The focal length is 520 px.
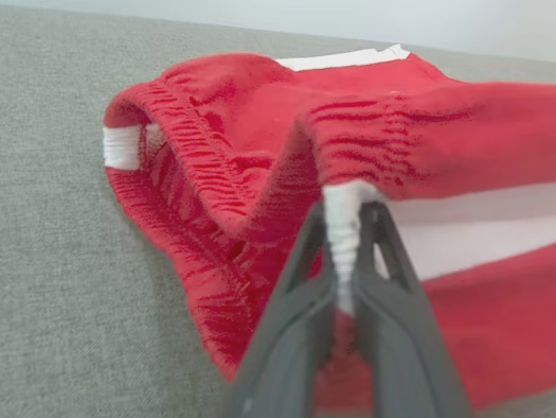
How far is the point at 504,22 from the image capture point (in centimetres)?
72.2

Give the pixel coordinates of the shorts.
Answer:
(507,198)

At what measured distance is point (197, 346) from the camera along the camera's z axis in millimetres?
183

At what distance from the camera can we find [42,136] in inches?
9.67

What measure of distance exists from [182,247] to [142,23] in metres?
0.26

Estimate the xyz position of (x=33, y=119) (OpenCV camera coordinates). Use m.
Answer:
(-0.114, -0.042, 0.254)

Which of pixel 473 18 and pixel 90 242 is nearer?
pixel 90 242

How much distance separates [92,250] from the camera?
20.2 centimetres

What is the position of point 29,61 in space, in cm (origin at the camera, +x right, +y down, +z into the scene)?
(-13.7, -8.2, 29.9)

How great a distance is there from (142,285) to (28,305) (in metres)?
0.04

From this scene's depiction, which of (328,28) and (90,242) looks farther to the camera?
(328,28)

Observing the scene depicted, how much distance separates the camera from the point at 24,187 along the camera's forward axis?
219mm

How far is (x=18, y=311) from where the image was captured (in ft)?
0.59

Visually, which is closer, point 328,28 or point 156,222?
point 156,222

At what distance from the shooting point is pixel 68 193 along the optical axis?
222 millimetres

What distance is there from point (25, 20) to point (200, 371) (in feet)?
0.92

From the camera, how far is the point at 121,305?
0.620 ft

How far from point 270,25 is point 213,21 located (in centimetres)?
6.8
